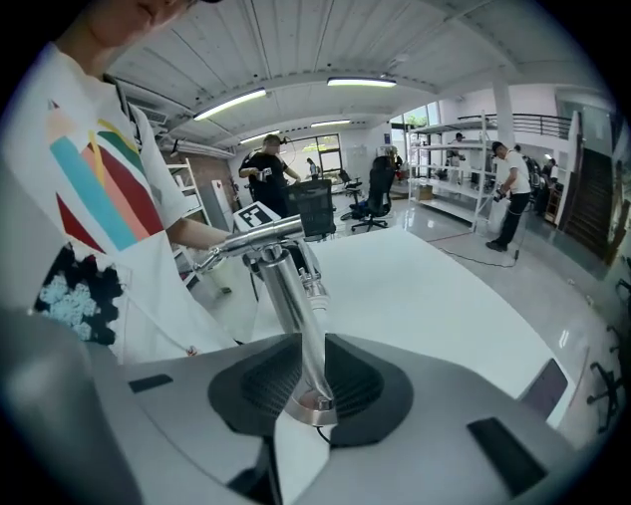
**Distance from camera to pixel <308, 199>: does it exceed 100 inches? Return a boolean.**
false

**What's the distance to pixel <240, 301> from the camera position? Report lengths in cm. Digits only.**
147.1

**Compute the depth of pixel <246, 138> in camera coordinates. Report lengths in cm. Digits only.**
344.9

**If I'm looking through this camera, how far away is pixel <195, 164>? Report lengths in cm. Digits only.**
283.5

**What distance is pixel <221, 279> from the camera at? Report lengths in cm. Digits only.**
155.6

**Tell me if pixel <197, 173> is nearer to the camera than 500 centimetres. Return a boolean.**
true

